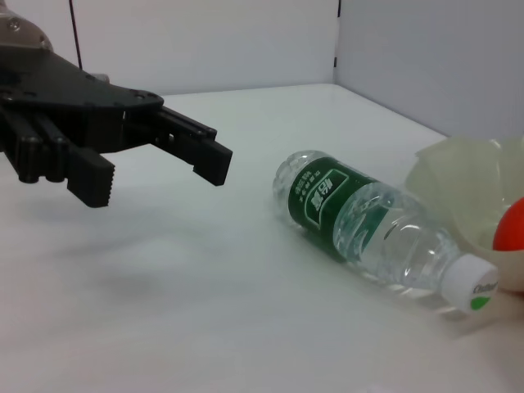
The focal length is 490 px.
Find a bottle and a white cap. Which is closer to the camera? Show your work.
Bottle: pixel (363, 219), depth: about 33.0 cm
White cap: pixel (470, 282), depth: about 28.0 cm
Compare the depths: 28.0 < 33.0
Answer: white cap
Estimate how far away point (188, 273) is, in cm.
35.0
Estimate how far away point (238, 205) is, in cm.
44.2
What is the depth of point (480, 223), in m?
0.419
